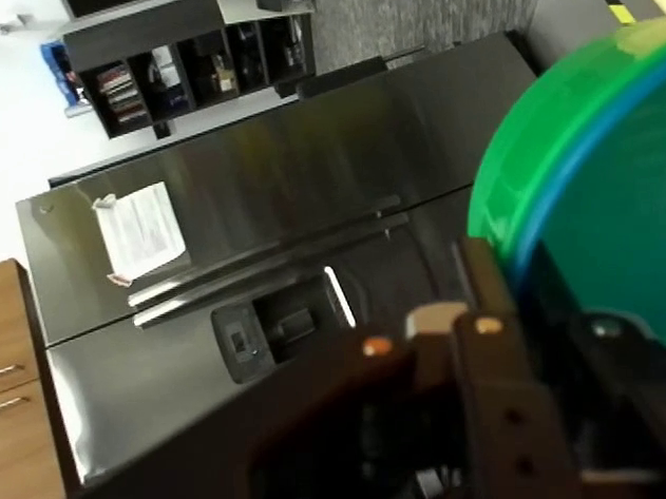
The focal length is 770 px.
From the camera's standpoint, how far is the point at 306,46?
5.63 m

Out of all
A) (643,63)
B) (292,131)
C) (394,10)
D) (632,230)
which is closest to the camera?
(643,63)

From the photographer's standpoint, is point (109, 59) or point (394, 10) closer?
point (394, 10)

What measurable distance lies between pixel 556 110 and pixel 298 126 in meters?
2.31

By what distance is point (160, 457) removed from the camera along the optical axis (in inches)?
3.80

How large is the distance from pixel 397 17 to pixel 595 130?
3.82 m

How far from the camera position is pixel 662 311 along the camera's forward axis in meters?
0.21

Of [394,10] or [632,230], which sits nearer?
[632,230]

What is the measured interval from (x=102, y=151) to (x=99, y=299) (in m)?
3.46

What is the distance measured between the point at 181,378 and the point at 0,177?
12.334 feet

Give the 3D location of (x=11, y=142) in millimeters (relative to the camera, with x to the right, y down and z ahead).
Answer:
(-2166, -725, 5285)

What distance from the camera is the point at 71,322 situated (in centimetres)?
213.3

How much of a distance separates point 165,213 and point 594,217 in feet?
6.91

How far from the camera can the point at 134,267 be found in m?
2.17

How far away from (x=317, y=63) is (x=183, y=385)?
13.649 ft

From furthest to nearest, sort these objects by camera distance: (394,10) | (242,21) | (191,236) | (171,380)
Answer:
1. (242,21)
2. (394,10)
3. (191,236)
4. (171,380)

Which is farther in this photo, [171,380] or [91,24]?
[91,24]

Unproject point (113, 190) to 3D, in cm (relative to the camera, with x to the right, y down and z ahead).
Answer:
(-64.6, -17.7, 230.6)

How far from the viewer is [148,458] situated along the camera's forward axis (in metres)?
0.10

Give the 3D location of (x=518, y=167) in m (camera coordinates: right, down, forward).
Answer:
(0.038, -0.017, 0.156)

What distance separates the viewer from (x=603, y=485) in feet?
0.30

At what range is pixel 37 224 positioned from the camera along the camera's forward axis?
225.2cm

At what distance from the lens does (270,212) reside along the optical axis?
2.28 m
